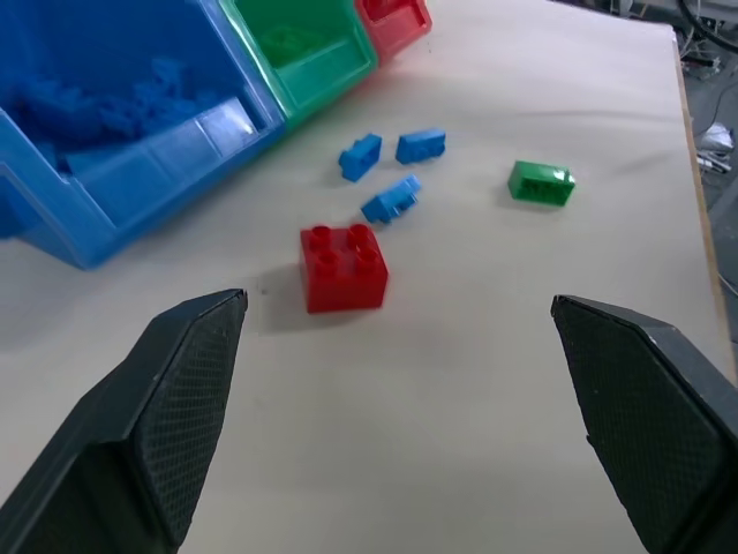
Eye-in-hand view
Query: Say which is nearer to the lens: the green block located at (542,184) or the red block located at (341,264).
Result: The red block.
Query: Quick one: is the red block located at (341,264) under 3 inches wide? True or false?
Result: True.
Query: With the gripper opened to 2 inches, will the green block located at (542,184) fit between the fingers? True or false?
Result: True.
Query: Not the pixel distance, the real one: how far is the blue block located at (360,158) from the red block located at (341,264) in inches?
Result: About 4 inches.
